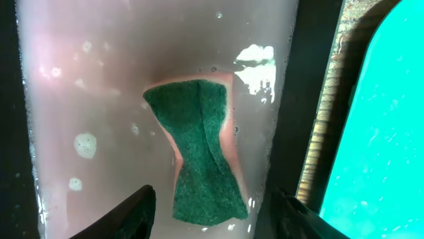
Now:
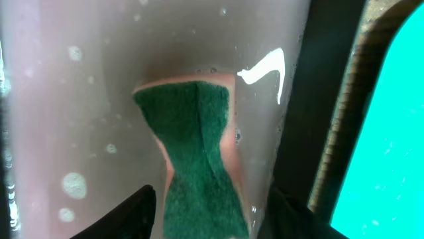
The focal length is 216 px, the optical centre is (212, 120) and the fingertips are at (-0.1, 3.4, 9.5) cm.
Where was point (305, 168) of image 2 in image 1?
[295, 154]
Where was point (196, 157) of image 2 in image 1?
[200, 146]
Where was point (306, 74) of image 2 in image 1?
[296, 70]
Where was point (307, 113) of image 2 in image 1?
[296, 105]
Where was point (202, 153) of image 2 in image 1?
[204, 143]
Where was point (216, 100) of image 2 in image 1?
[215, 96]
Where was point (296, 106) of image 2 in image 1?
[288, 98]
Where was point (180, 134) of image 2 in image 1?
[185, 126]
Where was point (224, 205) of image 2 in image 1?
[225, 188]
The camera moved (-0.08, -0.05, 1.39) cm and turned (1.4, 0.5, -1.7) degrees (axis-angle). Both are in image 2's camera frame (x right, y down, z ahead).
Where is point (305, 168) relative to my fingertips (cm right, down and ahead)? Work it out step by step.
Same point in image 1: (295, 154)
Lens distortion: small
Corrected for the turn = (295, 154) rotated by (-1.4, -0.5, 1.7) degrees = (292, 162)
Shift in x = 292 - 305 = -13 px
Pixels from centre = 292 - 212 = 80 px
Depth = (focal length · move right - pixels from centre · move ahead) / shift = (216 · (-0.08) - 80 · 1.39) / (-13) = (-17.28 - 111.2) / (-13) = -128.48 / (-13) = 9.9 cm
Right of the camera = (x - centre x) · depth / focal length = (305 - 212) · 9.9 / 216 = 4.3 cm
Down from the camera = (y - centre y) · depth / focal length = (168 - 120) · 9.9 / 216 = 2.2 cm
From the fingertips = (right, down, depth) - fingertips = (4.3, 2.2, 9.9) - (-0.1, 3.4, 9.5) = (4.4, -1.2, 0.4) cm
Between the fingers? maybe
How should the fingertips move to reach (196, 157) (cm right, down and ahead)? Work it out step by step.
Same point in image 1: (200, 146)
Lens distortion: small
Corrected for the turn = (200, 146) rotated by (-1.4, -0.5, 1.7) degrees = (197, 151)
Shift in y = 151 - 157 = -6 px, too small to triangulate
Estimated depth ≈ 10.1 cm
Right of the camera = (x - centre x) · depth / focal length = (196 - 212) · 10.1 / 216 = -0.7 cm
Down from the camera = (y - centre y) · depth / focal length = (157 - 120) · 10.1 / 216 = 1.7 cm
From the fingertips = (right, down, depth) - fingertips = (-0.7, 1.7, 10.1) - (-0.1, 3.4, 9.5) = (-0.6, -1.7, 0.6) cm
Between the fingers? maybe
